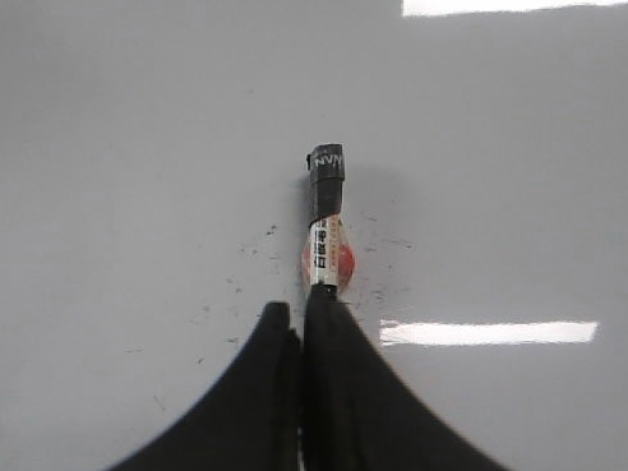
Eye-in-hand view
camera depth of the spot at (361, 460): 6.9 cm
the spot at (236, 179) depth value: 37.5 cm
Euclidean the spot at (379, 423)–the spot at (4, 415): 33.7 cm
